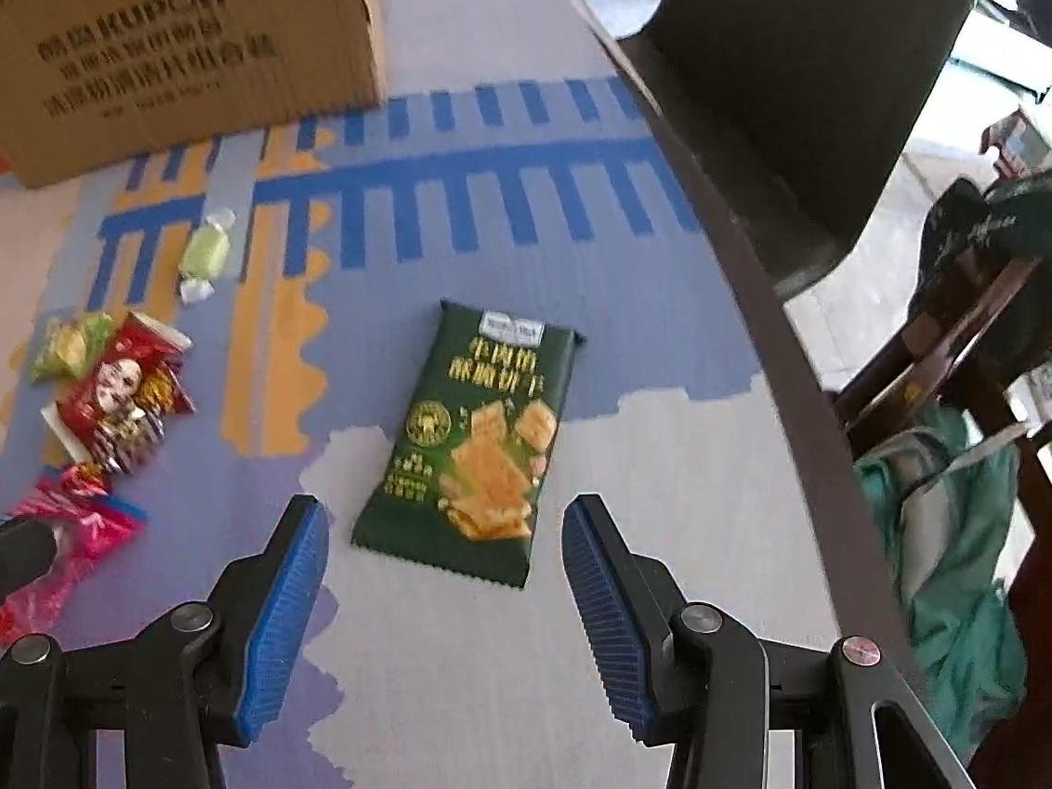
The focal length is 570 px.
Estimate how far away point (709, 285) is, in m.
0.21
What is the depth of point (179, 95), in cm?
24.5
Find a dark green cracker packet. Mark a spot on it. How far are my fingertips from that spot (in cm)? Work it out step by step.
Where the fingertips would meet: at (449, 511), depth ≈ 12.9 cm
Dark green cracker packet: at (454, 495), depth ≈ 16.4 cm
Ahead = object depth - fingertip depth = 16.4 - 12.9 = 3.5 cm
Right of the fingertips ≈ 0.2 cm
Down from the fingertips ≈ 0.5 cm
Distance = √(ahead² + right² + down²) = √(3.5² + 0.2² + 0.5²) = 3.5 cm
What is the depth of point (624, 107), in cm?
26.6
